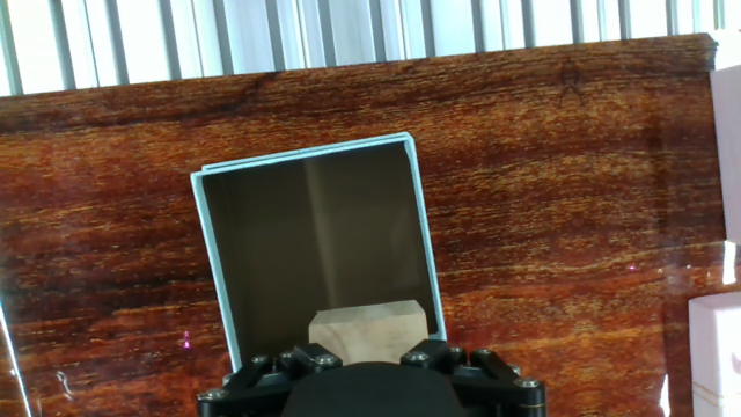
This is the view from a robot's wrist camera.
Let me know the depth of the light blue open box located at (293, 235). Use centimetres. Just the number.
41.9
